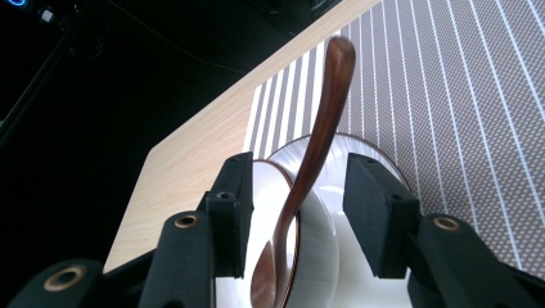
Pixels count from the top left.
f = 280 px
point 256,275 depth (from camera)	19.2 centimeters
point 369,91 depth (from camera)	23.9 centimeters
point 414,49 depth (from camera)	22.1 centimeters
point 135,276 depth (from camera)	6.3 centimeters
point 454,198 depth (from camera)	15.6 centimeters
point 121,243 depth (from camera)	60.8 centimeters
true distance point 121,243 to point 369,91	60.8 centimeters
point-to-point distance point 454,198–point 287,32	165.0 centimeters
